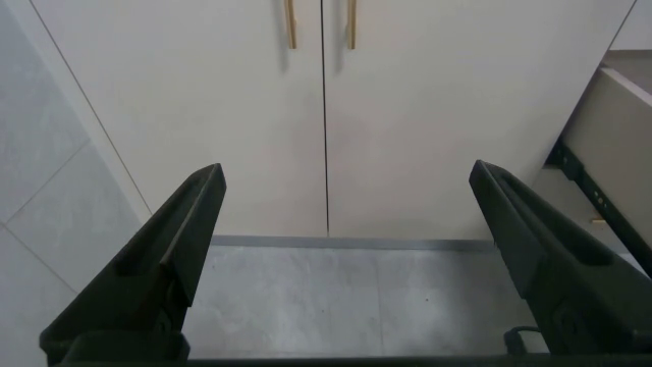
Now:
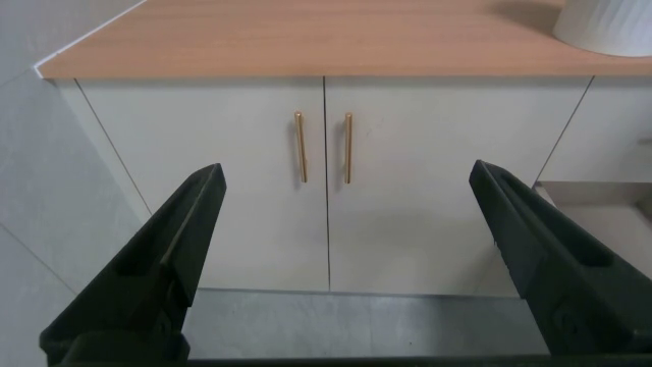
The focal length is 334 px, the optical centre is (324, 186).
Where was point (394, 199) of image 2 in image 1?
[411, 87]
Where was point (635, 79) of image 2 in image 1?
out of view
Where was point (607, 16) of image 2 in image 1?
out of view
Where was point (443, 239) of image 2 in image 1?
[471, 153]
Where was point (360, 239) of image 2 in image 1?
[365, 155]
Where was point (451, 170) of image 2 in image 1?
[490, 34]
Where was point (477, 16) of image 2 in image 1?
out of view
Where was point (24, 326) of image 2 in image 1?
out of view
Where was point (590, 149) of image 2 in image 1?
out of view
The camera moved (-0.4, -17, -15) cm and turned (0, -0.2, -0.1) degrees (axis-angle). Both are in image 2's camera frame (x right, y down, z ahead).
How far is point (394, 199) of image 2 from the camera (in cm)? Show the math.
In image 1: (411, 87)
Lens distortion: small
Corrected for the turn = (411, 87) rotated by (0, 0.2, 0.1) degrees = (412, 87)
Disparity in y = 87 − 199 = -112 px
Pixels from centre = 87 − 186 = -99 px
Depth = (focal length × move down − pixels from centre × move ahead) / disparity = (334 × (-17) − (-99) × (-15)) / (-112) = (-5678 − 1485) / (-112) = -7163 / (-112) = 64.0 cm
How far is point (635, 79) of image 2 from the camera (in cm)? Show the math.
In image 1: out of view, so can't triangulate
Depth by eye ≈ 45.3 cm
